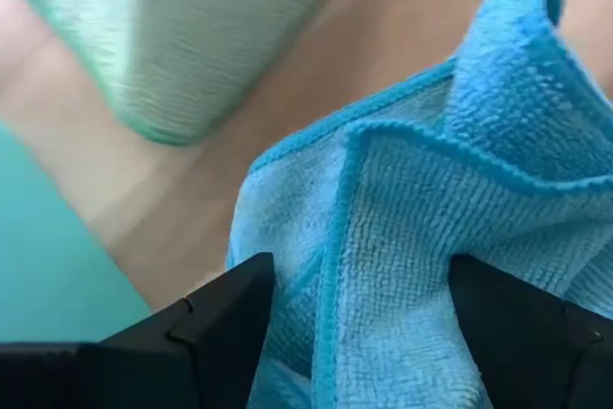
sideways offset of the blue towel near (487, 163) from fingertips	Right: 0.023 meters
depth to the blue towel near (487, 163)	0.078 meters
